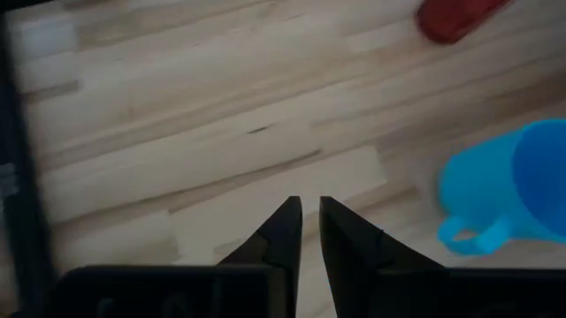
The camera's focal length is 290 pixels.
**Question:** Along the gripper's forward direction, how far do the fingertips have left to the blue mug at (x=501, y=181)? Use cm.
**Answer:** Roughly 9 cm.

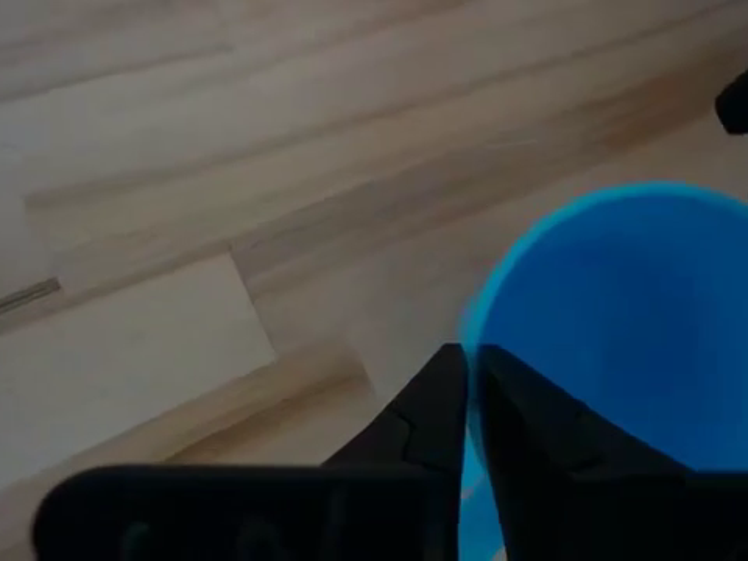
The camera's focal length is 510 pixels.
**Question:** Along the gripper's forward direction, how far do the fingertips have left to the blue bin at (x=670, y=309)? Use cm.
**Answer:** Roughly 4 cm.

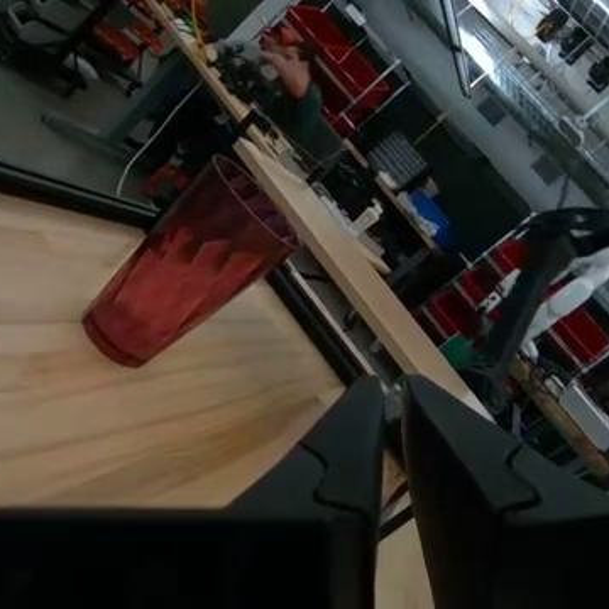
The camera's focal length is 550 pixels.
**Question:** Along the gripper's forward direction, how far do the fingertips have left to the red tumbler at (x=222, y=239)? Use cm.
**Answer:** Roughly 27 cm.

